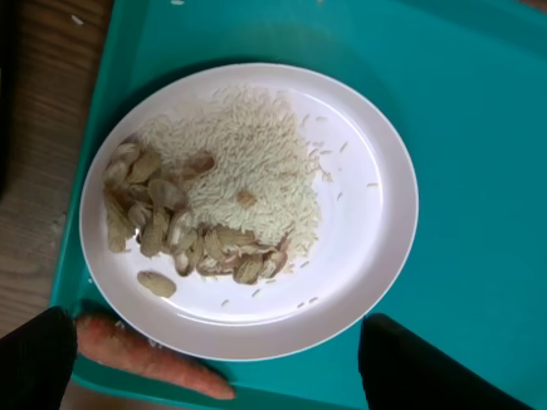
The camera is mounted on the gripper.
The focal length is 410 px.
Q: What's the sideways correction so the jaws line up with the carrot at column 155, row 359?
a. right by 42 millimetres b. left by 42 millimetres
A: b
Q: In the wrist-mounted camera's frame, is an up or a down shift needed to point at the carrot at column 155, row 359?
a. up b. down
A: b
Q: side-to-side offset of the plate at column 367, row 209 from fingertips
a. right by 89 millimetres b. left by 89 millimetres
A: a
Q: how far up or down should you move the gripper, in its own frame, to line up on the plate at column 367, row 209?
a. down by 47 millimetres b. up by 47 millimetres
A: a
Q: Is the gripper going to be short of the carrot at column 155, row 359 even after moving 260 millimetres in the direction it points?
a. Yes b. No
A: b
